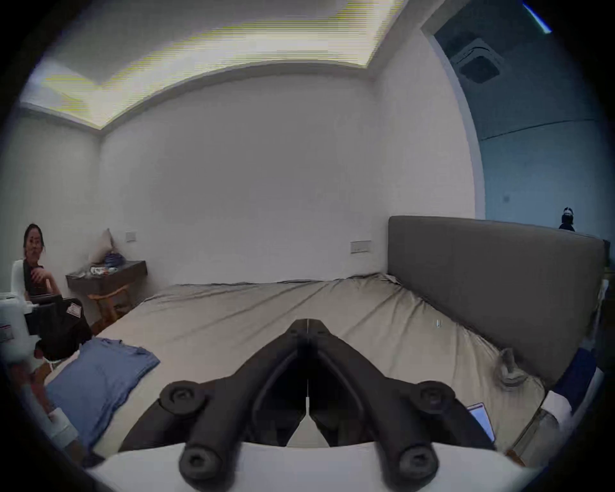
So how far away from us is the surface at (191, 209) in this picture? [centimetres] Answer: 127.0 centimetres.
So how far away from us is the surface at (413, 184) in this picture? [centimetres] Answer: 116.3 centimetres.
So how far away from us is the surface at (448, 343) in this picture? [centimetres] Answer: 53.8 centimetres.
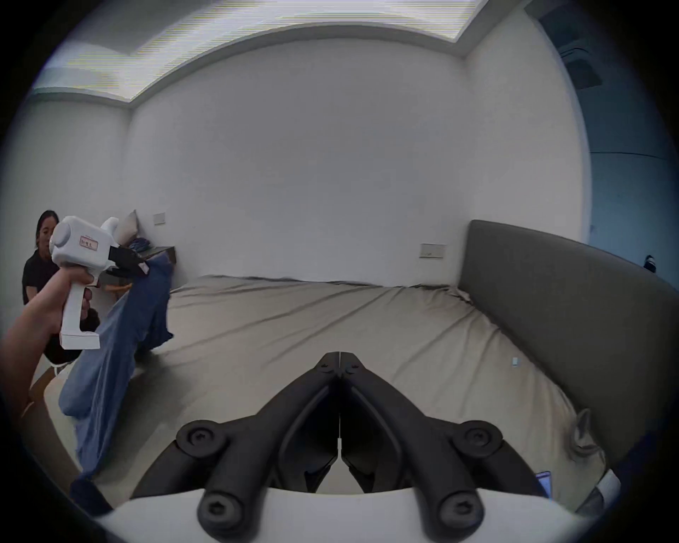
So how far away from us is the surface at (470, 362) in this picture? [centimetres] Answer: 59.9 centimetres.
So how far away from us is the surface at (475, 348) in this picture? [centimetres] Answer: 66.8 centimetres.
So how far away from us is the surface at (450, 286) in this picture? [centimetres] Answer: 129.1 centimetres.
